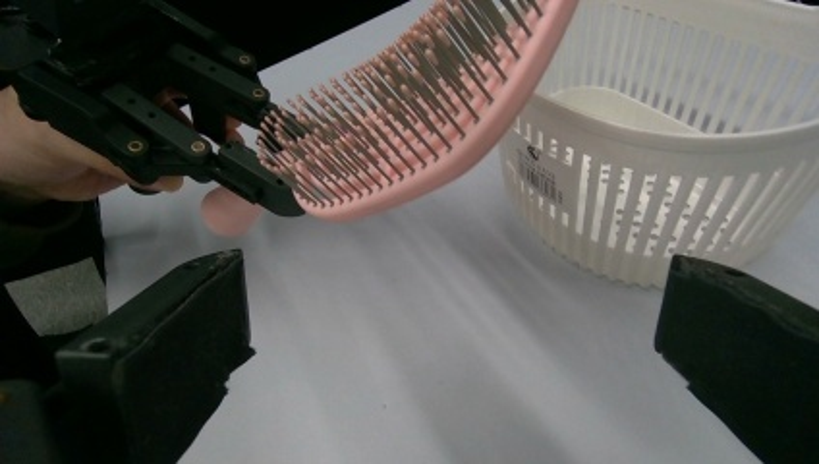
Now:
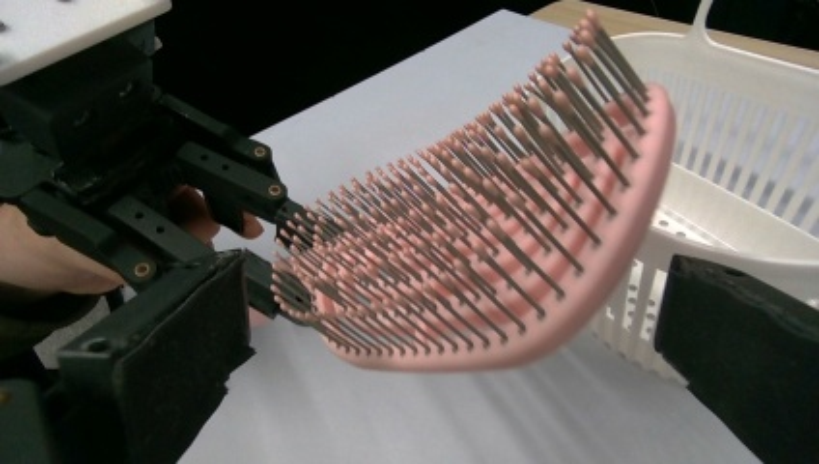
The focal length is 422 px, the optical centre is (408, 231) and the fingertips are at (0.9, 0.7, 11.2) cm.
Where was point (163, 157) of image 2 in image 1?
[153, 54]
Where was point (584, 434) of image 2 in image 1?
[536, 325]
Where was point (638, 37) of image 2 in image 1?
out of view
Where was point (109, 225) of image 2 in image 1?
[103, 104]
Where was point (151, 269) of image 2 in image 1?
[144, 147]
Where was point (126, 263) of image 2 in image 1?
[120, 139]
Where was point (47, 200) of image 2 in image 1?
[43, 75]
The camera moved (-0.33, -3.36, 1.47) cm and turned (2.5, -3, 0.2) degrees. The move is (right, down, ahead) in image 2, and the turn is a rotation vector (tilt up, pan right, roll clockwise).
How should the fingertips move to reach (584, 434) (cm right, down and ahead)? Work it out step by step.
Same point in image 1: (536, 325)
Lens distortion: small
With the camera's turn undone = (536, 325) rotated by (-2.5, 3, -0.2) degrees = (562, 346)
Shift in y = 346 - 434 = -88 px
Pixels from centre = 346 - 231 = 115 px
Depth = (focal length * move down - pixels from centre * move ahead) / shift = (422 * (-3.36) - 115 * 1.47) / (-88) = (-1417.92 - 169.05) / (-88) = -1586.97 / (-88) = 18.0 cm
Right of the camera = (x - centre x) * depth / focal length = (584 - 408) * 18.0 / 422 = 7.5 cm
Down from the camera = (y - centre y) * depth / focal length = (434 - 231) * 18.0 / 422 = 8.7 cm
Offset = (right, down, depth) - fingertips = (7.5, 8.7, 18.0) - (0.9, 0.7, 11.2) = (6.6, 8.0, 6.8) cm
Would the fingertips close on that exact spot? no
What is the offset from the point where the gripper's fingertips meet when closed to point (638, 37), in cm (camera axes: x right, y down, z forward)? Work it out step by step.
Same point in image 1: out of view, so can't triangulate
Depth by eye: about 21.6 cm
Right of the camera = (x - centre x) * depth / focal length = (638 - 408) * 21.6 / 422 = 11.8 cm
Down from the camera = (y - centre y) * depth / focal length = (37 - 231) * 21.6 / 422 = -9.9 cm
Offset = (right, down, depth) - fingertips = (11.8, -9.9, 21.6) - (0.9, 0.7, 11.2) = (10.9, -10.6, 10.4) cm
Would the fingertips close on that exact spot? no
